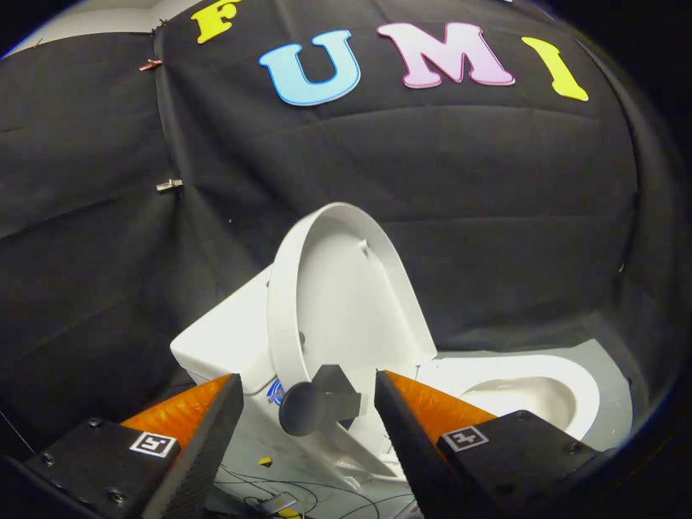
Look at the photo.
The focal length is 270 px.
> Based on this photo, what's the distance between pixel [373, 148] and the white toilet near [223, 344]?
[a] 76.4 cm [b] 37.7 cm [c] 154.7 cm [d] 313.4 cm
a
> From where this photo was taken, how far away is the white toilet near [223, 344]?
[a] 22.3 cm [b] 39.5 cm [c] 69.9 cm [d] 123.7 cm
a
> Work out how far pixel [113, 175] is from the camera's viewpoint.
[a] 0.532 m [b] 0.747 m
b
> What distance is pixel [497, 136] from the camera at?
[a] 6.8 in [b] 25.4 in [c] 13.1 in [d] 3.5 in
b
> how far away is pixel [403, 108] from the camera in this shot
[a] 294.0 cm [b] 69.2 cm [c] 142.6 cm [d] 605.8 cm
b
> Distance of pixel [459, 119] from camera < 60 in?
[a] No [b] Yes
b
